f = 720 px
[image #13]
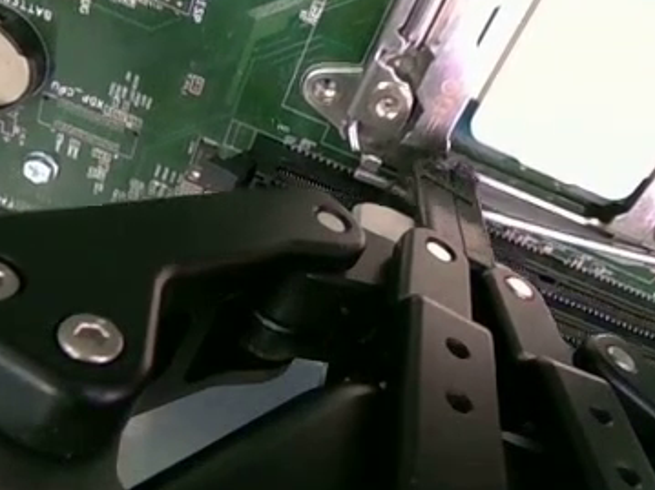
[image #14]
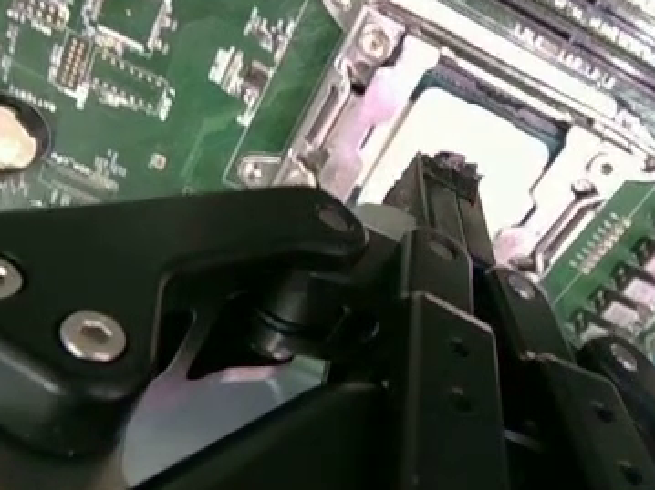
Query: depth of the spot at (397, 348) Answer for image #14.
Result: 0.092 m
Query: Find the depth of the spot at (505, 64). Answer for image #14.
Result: 0.179 m
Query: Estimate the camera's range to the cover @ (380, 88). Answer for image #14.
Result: 0.181 m
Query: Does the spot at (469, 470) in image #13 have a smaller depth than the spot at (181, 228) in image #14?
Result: Yes
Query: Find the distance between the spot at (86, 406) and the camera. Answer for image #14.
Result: 0.070 m
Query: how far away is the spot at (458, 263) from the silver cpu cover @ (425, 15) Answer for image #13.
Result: 0.048 m
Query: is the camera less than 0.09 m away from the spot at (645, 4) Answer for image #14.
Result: No
